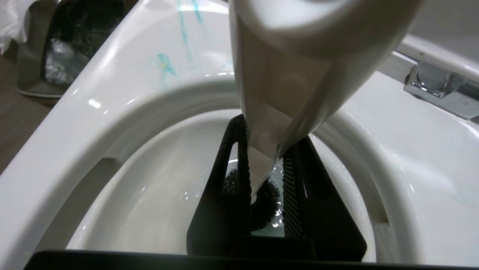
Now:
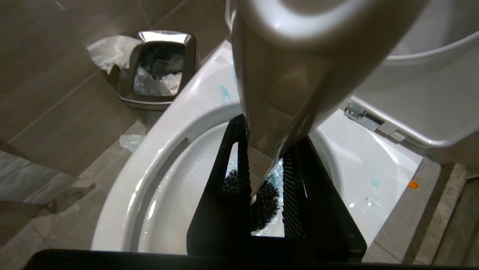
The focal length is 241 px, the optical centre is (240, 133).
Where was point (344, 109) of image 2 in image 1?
[404, 80]
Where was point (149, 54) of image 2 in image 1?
[77, 20]
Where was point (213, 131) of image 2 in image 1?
[160, 138]
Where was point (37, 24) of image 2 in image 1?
out of view
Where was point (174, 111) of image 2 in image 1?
[66, 111]
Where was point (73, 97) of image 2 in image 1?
out of view
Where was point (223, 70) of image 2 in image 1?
[163, 24]
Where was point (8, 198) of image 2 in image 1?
out of view
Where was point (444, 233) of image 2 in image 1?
out of view
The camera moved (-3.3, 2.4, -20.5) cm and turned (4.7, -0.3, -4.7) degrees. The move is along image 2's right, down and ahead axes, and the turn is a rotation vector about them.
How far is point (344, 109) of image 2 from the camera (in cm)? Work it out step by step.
In image 1: (404, 80)
Lens distortion: small
Corrected for the turn = (404, 80) rotated by (-4.7, 0.3, 4.7) degrees = (407, 114)
Parallax in x = 407 - 344 = 63 px
Pixels from centre = 407 - 240 = 167 px
Depth = (focal length * move right - pixels from centre * move ahead) / parallax = (241 * (-3.3) - 167 * (-20.5)) / 63 = (-795.3 - (-3423.5)) / 63 = 2628.2 / 63 = 41.7 cm
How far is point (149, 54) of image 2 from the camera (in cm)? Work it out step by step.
In image 1: (77, 20)
Lens distortion: small
Corrected for the turn = (77, 20) rotated by (-4.7, 0.3, 4.7) degrees = (93, 31)
Parallax in x = 93 - 149 = -56 px
Pixels from centre = 93 - 240 = -147 px
Depth = (focal length * move right - pixels from centre * move ahead) / parallax = (241 * (-3.3) - (-147) * (-20.5)) / (-56) = (-795.3 - 3013.5) / (-56) = -3808.8 / (-56) = 68.0 cm
